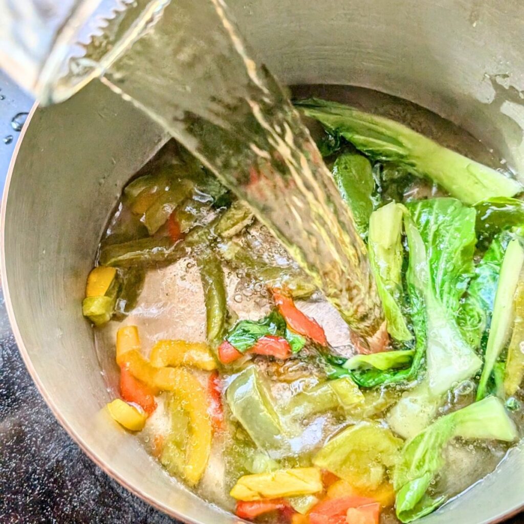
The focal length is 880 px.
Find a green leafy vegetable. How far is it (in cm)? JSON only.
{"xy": [436, 303], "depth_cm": 44.4}
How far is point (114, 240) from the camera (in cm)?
48.2
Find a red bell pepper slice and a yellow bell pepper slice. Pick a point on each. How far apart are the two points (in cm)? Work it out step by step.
Red bell pepper slice: pixel (215, 400), depth ~ 43.9 cm
Yellow bell pepper slice: pixel (182, 395), depth ~ 43.5 cm
Difference across the image ~ 1.7 cm
Depth difference = 43.9 - 43.5 = 0.4 cm
Total distance = sqrt(difference across the image**2 + depth difference**2) = sqrt(1.7**2 + 0.4**2) = 1.7 cm
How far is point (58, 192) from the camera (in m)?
0.439
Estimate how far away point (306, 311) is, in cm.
46.4
